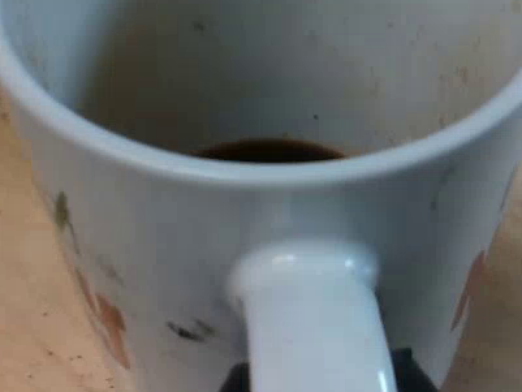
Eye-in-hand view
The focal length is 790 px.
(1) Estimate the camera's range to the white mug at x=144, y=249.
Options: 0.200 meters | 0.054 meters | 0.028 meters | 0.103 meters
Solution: 0.103 meters
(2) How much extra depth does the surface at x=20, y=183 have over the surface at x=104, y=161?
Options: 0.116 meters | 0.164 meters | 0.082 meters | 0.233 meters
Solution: 0.233 meters
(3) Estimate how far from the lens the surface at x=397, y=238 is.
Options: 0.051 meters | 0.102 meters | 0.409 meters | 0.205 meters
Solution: 0.102 meters
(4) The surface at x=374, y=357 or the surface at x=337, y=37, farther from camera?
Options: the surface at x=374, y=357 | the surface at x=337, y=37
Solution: the surface at x=337, y=37
